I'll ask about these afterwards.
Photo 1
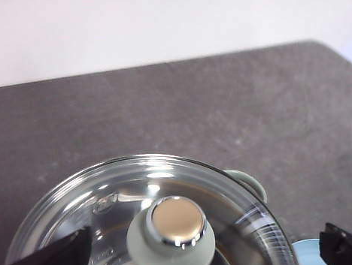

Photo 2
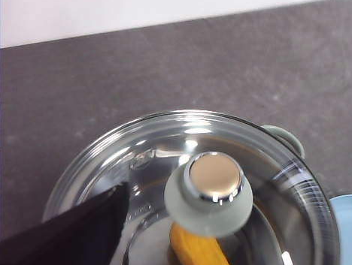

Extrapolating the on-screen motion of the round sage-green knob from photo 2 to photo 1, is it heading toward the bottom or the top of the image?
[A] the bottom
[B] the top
A
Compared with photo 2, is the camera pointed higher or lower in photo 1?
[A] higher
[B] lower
A
